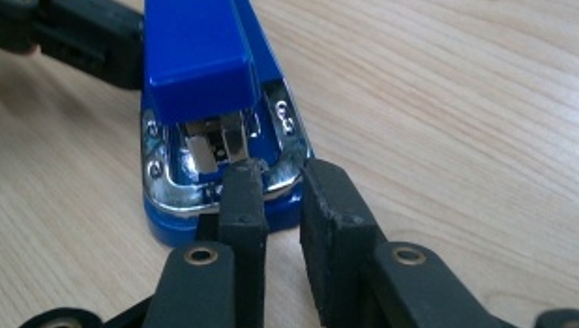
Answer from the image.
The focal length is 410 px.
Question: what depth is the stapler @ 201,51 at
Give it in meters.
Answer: Maybe 0.087 meters.

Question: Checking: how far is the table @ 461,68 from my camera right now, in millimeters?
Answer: About 169 millimeters.

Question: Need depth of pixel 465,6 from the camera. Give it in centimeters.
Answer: The depth is 19.3 centimeters.

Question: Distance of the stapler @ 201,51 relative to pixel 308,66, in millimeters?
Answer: I get 92 millimeters.

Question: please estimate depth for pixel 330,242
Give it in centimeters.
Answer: It's about 7.4 centimeters away.

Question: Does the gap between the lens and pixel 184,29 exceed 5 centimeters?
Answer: Yes.

